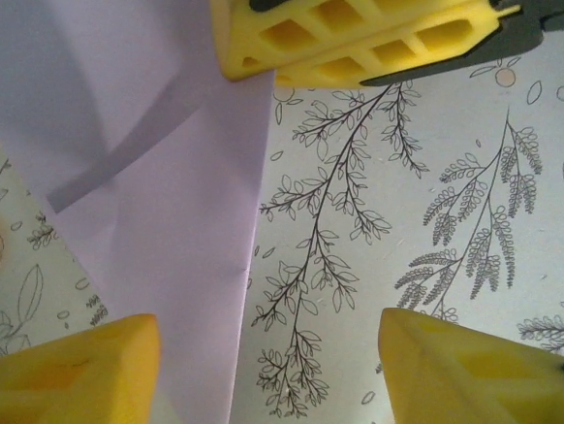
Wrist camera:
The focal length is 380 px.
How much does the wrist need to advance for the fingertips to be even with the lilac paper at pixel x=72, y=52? About 9 cm.
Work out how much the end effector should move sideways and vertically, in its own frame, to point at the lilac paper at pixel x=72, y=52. Left: 8 cm; up: 6 cm.
